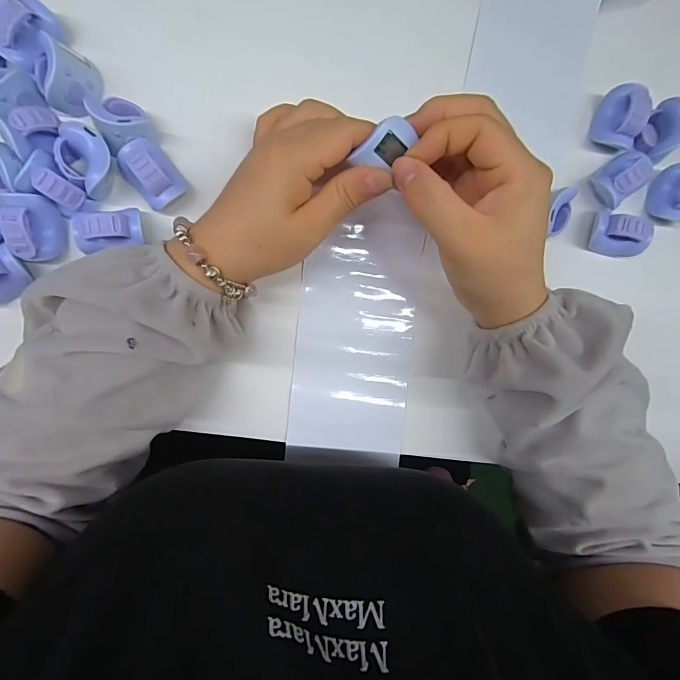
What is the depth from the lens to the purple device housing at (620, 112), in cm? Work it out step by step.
Edges: (638, 83), (606, 146)
Real span across the line of sight ≈ 5.1 cm
Apparent span = sqrt((638 - 606)^2 + (146 - 83)^2) = 71 px
Focal length ≈ 390 px
Distance = focal length * real span / apparent span = 390 * 5.1 / 71 = 28.0 cm
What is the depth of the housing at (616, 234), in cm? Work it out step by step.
Edges: (589, 234), (653, 234)
Real span across the line of sight ≈ 4.7 cm
Apparent span = 653 - 589 = 64 px
Distance = focal length * real span / apparent span = 390 * 4.7 / 64 = 28.6 cm
